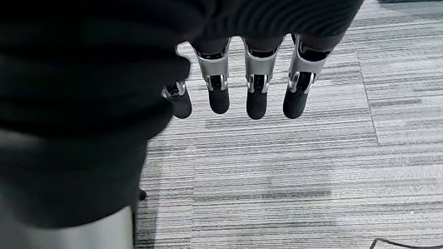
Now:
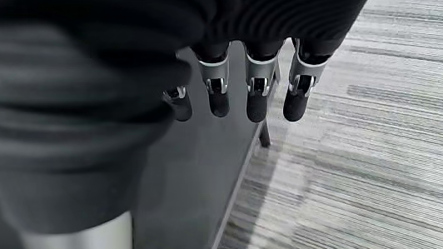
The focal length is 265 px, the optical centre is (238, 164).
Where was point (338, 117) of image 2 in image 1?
[203, 151]
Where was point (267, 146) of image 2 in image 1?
[145, 198]
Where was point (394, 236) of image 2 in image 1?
[275, 245]
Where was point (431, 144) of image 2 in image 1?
[283, 154]
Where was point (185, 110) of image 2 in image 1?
on the gripper
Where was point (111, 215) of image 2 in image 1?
on the gripper
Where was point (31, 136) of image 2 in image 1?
on the gripper
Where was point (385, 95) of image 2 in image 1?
[236, 122]
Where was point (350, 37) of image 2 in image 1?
[196, 79]
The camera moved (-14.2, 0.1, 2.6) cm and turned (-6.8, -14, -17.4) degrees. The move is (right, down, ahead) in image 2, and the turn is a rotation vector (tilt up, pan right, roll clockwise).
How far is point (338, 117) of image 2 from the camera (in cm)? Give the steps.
Match in image 1: (203, 151)
Lens distortion: small
Corrected for the turn = (203, 151) rotated by (6.8, 14, 17.4) degrees = (278, 119)
Shift in x = 278 − 338 = -60 px
Pixels from centre = 278 − 238 = 40 px
Depth = (focal length × move right − pixels from centre × move ahead) / shift = (265 × (-14.2) − 40 × 2.6) / (-60) = (-3763 − 104) / (-60) = -3867 / (-60) = 64.5 cm
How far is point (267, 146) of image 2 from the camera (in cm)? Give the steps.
Match in image 1: (145, 198)
Lens distortion: small
Corrected for the turn = (145, 198) rotated by (6.8, 14, 17.4) degrees = (212, 148)
Shift in x = 212 − 267 = -55 px
Pixels from centre = 212 − 238 = -26 px
Depth = (focal length × move right − pixels from centre × move ahead) / shift = (265 × (-14.2) − (-26) × 2.6) / (-55) = (-3763 − (-67.6)) / (-55) = -3695.4 / (-55) = 67.2 cm
